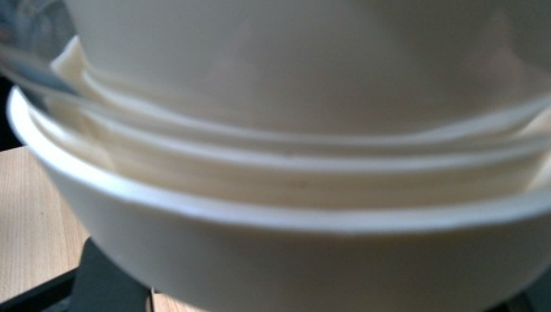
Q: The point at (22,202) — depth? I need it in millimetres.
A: 280 mm
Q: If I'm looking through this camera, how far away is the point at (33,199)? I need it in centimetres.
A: 28.4 cm
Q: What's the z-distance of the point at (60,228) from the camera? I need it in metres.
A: 0.254 m
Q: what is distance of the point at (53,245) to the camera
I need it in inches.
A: 9.4 in
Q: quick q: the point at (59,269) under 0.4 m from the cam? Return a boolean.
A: True
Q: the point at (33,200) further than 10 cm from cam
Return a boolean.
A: True
